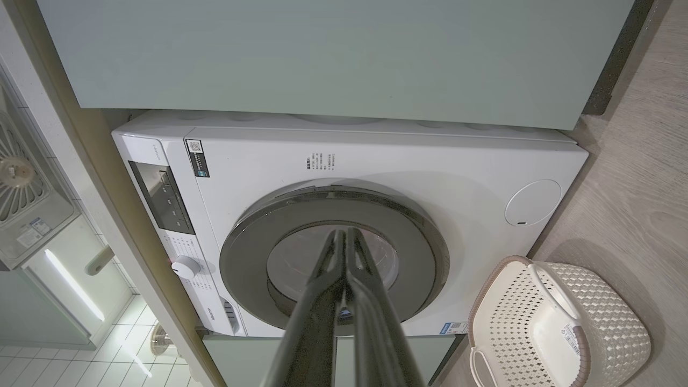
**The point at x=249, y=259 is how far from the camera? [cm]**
54.8

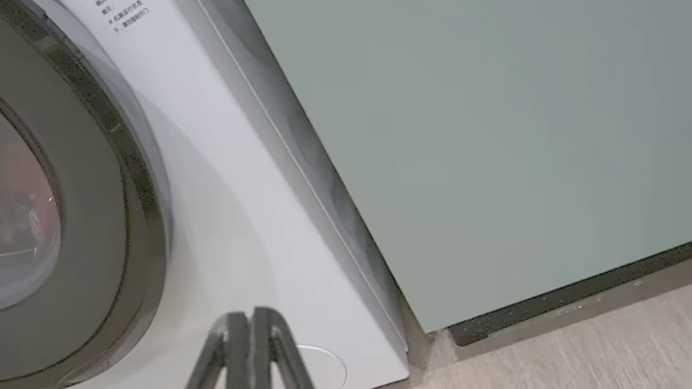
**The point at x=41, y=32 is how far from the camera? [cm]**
35.9

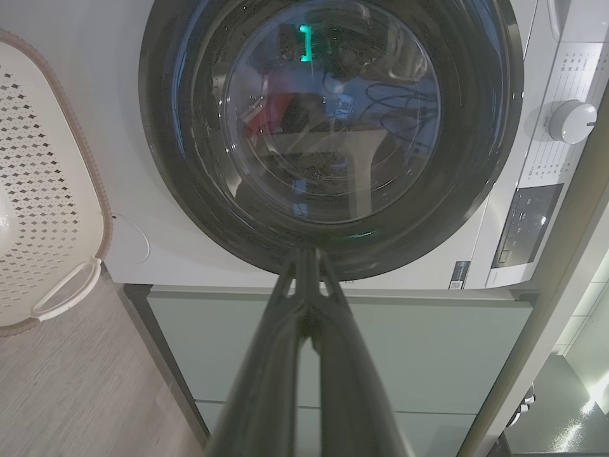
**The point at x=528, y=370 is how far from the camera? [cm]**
62.0

